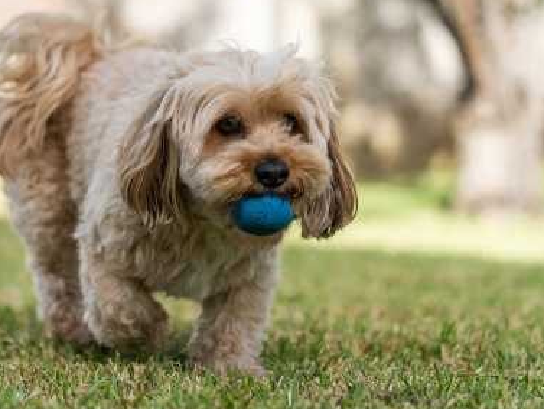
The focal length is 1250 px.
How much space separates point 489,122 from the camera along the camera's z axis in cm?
1101

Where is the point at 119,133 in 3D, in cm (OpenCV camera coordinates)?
(-49, -22, 396)

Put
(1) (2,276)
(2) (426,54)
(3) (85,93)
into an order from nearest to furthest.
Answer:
(3) (85,93) < (1) (2,276) < (2) (426,54)

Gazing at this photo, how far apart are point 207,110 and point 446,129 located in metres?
11.0

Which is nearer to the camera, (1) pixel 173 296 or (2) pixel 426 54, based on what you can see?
(1) pixel 173 296

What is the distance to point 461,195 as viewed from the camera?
11.3 metres

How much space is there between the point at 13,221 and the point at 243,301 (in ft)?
3.91

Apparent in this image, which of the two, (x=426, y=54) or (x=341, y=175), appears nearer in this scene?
(x=341, y=175)

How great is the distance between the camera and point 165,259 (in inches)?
152

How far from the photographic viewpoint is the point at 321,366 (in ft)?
12.6

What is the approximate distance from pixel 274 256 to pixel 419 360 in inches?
22.5

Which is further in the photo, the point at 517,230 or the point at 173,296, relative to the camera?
the point at 517,230

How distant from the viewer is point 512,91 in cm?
1092

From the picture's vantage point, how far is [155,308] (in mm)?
3989

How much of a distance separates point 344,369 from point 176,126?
87cm

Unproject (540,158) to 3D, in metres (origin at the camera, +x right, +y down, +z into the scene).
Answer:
(2.39, -0.41, 11.19)

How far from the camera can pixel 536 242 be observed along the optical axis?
8.99 meters

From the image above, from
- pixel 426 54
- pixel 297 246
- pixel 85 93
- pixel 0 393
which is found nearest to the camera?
pixel 0 393

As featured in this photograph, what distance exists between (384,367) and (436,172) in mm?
10789

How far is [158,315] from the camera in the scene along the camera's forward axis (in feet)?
13.1

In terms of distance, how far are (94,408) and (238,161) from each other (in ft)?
2.65

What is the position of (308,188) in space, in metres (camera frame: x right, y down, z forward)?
(0.10, -0.04, 3.53)

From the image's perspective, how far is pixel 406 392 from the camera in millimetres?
3298
